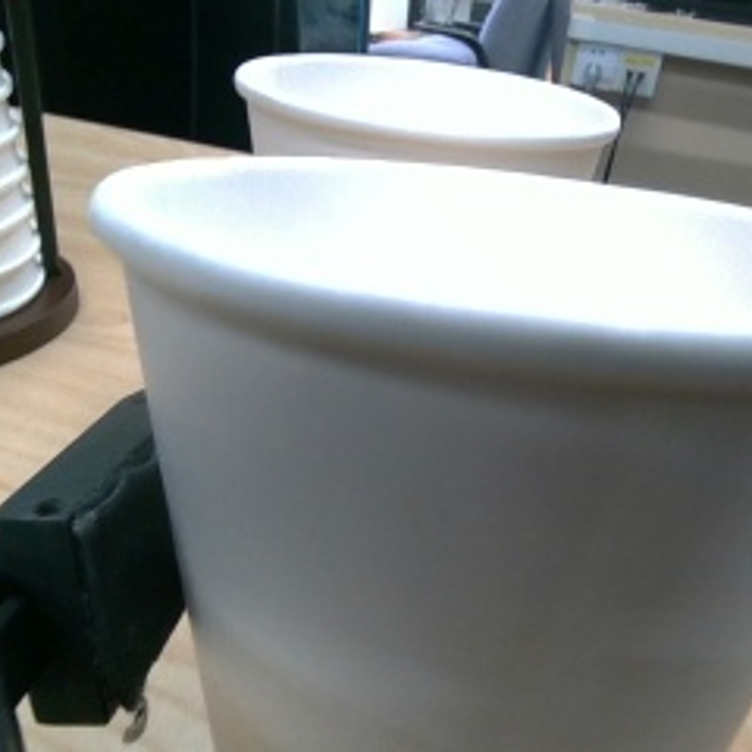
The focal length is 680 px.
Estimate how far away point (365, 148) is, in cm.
13.0
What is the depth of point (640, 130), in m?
1.438
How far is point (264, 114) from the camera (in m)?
0.140
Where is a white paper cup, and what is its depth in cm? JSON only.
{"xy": [474, 133], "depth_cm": 12.2}
